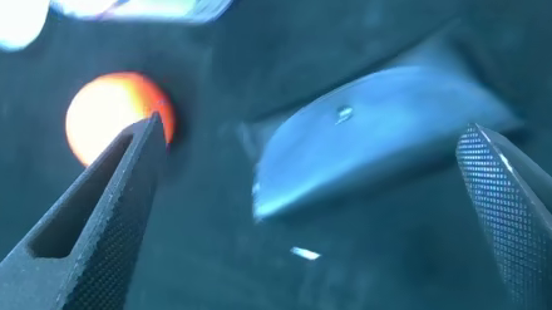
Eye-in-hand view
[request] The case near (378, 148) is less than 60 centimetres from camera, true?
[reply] yes
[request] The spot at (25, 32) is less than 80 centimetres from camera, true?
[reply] yes
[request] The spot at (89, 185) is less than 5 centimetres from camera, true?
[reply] no
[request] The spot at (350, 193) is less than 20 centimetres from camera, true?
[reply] no
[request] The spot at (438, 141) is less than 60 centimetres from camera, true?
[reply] yes
